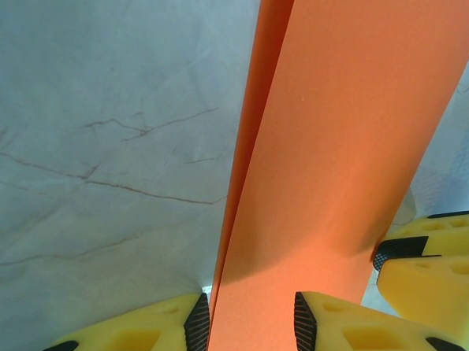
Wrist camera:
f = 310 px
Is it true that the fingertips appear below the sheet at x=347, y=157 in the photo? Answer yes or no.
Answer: Yes.
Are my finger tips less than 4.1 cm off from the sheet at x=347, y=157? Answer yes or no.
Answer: No.
